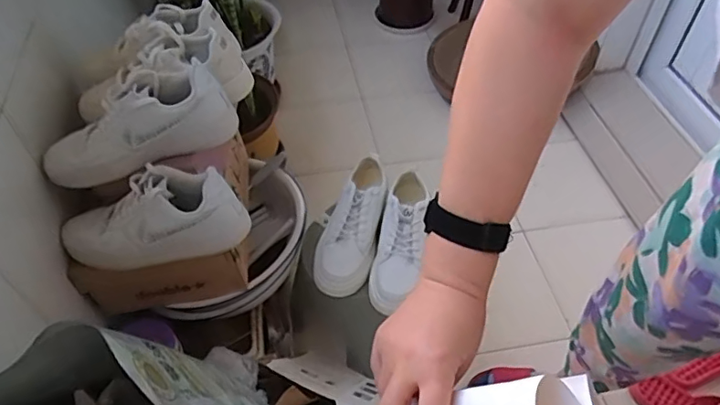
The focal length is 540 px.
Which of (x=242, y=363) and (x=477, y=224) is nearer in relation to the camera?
(x=477, y=224)

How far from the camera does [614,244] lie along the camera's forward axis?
1381 mm

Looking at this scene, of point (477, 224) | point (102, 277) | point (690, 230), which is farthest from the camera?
point (102, 277)

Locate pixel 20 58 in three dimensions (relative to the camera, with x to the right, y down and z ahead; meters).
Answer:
(-0.540, -0.228, 0.867)

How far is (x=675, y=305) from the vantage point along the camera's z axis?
58.2 cm

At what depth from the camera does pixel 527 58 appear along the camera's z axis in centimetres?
36.7

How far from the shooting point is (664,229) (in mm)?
615

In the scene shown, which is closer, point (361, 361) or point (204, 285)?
point (204, 285)

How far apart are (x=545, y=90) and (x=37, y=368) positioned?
1.767 ft

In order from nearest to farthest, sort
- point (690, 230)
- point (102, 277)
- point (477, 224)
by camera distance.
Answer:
point (477, 224) < point (690, 230) < point (102, 277)

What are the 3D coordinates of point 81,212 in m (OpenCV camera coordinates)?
(-0.429, 0.016, 0.830)

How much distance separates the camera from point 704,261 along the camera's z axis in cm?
51.6

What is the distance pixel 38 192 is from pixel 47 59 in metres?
0.272

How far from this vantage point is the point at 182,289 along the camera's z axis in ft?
2.849

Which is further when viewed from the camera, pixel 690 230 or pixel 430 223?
pixel 690 230

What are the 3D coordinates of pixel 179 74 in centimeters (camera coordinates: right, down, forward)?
(-26.1, -18.4, 79.1)

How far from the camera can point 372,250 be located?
972 mm

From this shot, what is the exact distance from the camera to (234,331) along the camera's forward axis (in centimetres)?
101.3

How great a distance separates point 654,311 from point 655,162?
0.883 m

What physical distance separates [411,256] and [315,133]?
0.800m

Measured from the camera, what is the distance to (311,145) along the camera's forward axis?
161.5 cm

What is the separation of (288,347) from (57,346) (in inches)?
22.99

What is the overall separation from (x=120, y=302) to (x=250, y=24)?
101.4 cm
